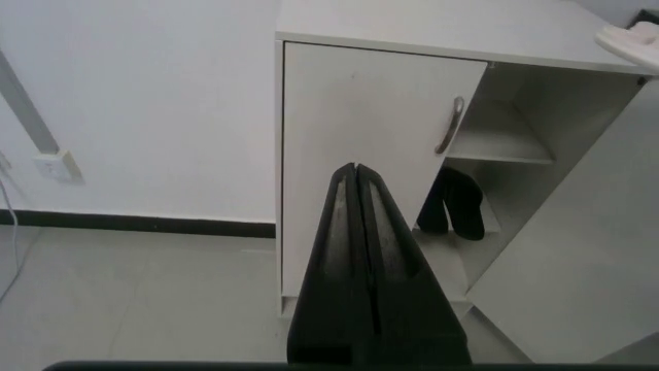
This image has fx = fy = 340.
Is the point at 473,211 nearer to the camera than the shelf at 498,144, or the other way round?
Going with the shelf at 498,144.
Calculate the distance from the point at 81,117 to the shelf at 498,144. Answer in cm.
They're about 87.0 centimetres apart.
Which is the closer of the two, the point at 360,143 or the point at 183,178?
The point at 360,143 is the nearer one.
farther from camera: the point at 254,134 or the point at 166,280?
The point at 166,280 is deeper.
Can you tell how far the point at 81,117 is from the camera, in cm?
The camera is 75.0 centimetres from the point at 81,117.
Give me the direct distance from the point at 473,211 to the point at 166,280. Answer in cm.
Roughly 81.6 centimetres.
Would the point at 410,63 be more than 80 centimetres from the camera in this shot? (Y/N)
N
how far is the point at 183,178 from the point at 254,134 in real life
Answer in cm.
I'd say 25.2 centimetres.
